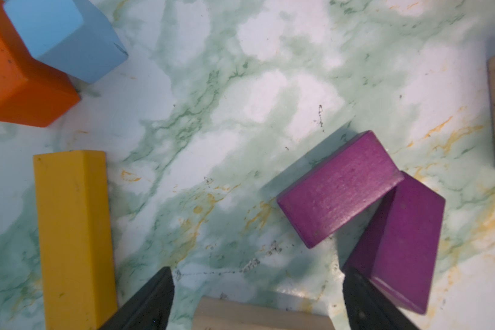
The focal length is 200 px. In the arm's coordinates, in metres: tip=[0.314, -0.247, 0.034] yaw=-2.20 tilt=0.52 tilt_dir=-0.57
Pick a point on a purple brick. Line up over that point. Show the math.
Purple brick: pixel (395, 240)
Going straight down, the gripper lands at: (255, 256)
Gap right in the picture ≈ 0.069 m
Gap up in the picture ≈ 0.014 m
Picture right, in the arm's axes = (cos(yaw), sin(yaw)) = (cos(-2.20), sin(-2.20)) = (-0.589, -0.808)
Picture up, in the arm's axes = (-sin(yaw), cos(yaw)) = (0.808, -0.589)
Move = gap right × picture right + gap up × picture up = 0.069 × (-0.589, -0.808) + 0.014 × (0.808, -0.589) = (-0.029, -0.064) m
Goal = tip + move = (0.314, -0.247) + (-0.029, -0.064) = (0.285, -0.311) m
Distance to move = √((-0.029)² + (-0.064)²) = 0.070 m
Lined up to begin with (within 0.02 m)? 0.070 ≥ 0.02, so no
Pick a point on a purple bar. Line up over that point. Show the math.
Purple bar: pixel (340, 190)
Going straight down, the gripper lands at: (255, 256)
Gap right in the picture ≈ 0.044 m
Gap up in the picture ≈ 0.037 m
Picture right, in the arm's axes = (cos(yaw), sin(yaw)) = (cos(-2.20), sin(-2.20)) = (-0.589, -0.808)
Picture up, in the arm's axes = (-sin(yaw), cos(yaw)) = (0.808, -0.589)
Move = gap right × picture right + gap up × picture up = 0.044 × (-0.589, -0.808) + 0.037 × (0.808, -0.589) = (0.004, -0.057) m
Goal = tip + move = (0.314, -0.247) + (0.004, -0.057) = (0.318, -0.304) m
Distance to move = √(0.004² + (-0.057)²) = 0.057 m
Lined up to begin with (within 0.02 m)? 0.057 ≥ 0.02, so no
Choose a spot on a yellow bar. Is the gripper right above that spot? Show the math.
Yellow bar: pixel (73, 240)
Going straight down, the gripper lands at: (255, 256)
Gap right in the picture ≈ -0.096 m
Gap up in the picture ≈ 0.013 m
Picture right, in the arm's axes = (cos(yaw), sin(yaw)) = (cos(-2.20), sin(-2.20)) = (-0.589, -0.808)
Picture up, in the arm's axes = (-sin(yaw), cos(yaw)) = (0.808, -0.589)
Move = gap right × picture right + gap up × picture up = -0.096 × (-0.589, -0.808) + 0.013 × (0.808, -0.589) = (0.067, 0.070) m
Goal = tip + move = (0.314, -0.247) + (0.067, 0.070) = (0.381, -0.177) m
Distance to move = √(0.067² + 0.070²) = 0.097 m
Lined up (within 0.02 m)? 0.097 ≥ 0.02, so no
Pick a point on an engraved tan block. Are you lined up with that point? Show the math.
Engraved tan block: pixel (264, 328)
Going straight down, the gripper lands at: (255, 256)
Gap right in the picture ≈ 0.005 m
Gap up in the picture ≈ -0.029 m
Picture right, in the arm's axes = (cos(yaw), sin(yaw)) = (cos(-2.20), sin(-2.20)) = (-0.589, -0.808)
Picture up, in the arm's axes = (-sin(yaw), cos(yaw)) = (0.808, -0.589)
Move = gap right × picture right + gap up × picture up = 0.005 × (-0.589, -0.808) + (-0.029) × (0.808, -0.589) = (-0.026, 0.013) m
Goal = tip + move = (0.314, -0.247) + (-0.026, 0.013) = (0.288, -0.234) m
Distance to move = √((-0.026)² + 0.013²) = 0.029 m
Lined up (within 0.02 m)? 0.029 ≥ 0.02, so no
